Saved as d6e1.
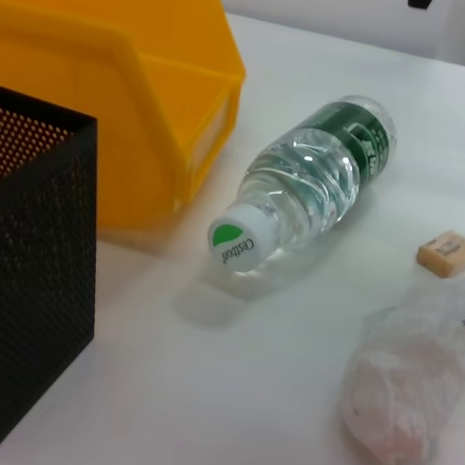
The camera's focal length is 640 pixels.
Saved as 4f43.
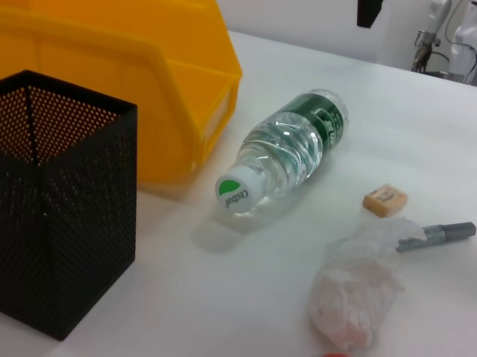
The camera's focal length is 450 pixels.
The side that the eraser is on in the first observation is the right.
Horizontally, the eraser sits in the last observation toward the right.
